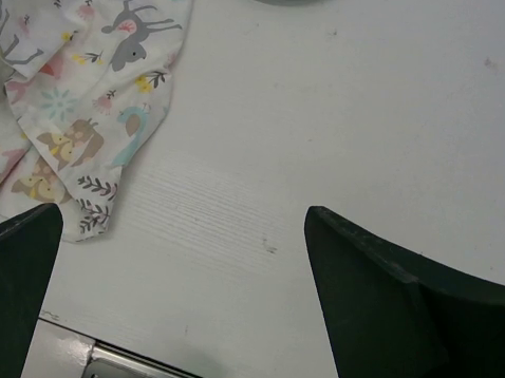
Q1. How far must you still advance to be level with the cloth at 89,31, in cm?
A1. Around 33.6 centimeters forward.

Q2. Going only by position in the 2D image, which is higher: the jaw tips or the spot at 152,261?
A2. In the 2D image, the jaw tips appear higher than the spot at 152,261.

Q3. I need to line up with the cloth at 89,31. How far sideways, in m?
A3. My estimate is 0.122 meters left.

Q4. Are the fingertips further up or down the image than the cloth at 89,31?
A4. In the image, the fingertips appear further down.

